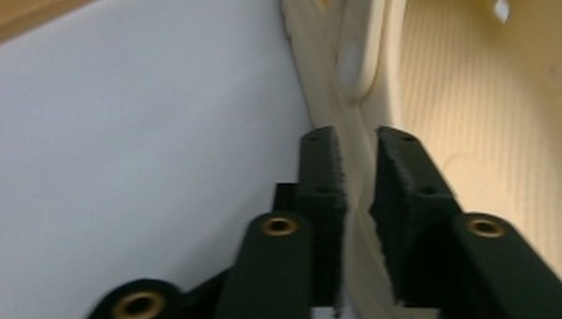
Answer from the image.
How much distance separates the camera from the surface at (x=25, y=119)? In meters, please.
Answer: From where the picture was taken, the surface at (x=25, y=119) is about 0.180 m away.
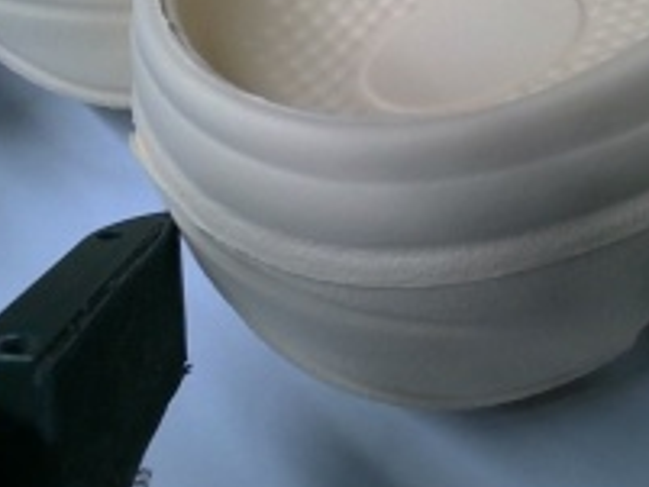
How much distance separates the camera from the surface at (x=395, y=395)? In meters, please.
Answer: From where the picture was taken, the surface at (x=395, y=395) is about 0.108 m away.
